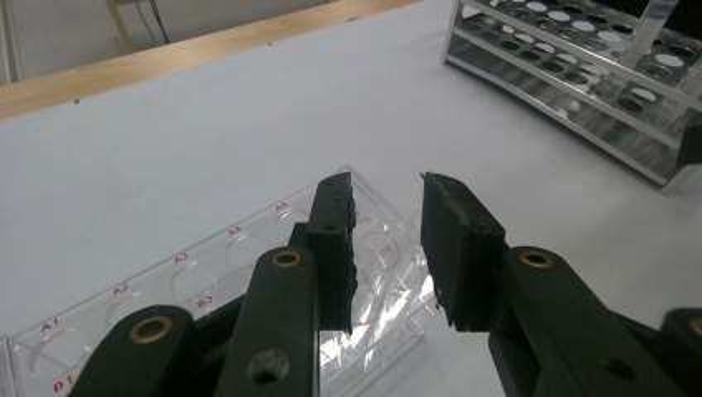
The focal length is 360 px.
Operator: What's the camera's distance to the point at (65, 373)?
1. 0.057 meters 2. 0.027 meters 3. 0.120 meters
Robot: 3
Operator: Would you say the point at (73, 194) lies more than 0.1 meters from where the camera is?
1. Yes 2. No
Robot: 1
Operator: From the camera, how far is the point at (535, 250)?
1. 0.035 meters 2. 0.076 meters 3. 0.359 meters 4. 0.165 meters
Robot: 2
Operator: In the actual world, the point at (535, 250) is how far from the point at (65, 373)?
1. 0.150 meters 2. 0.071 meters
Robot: 1
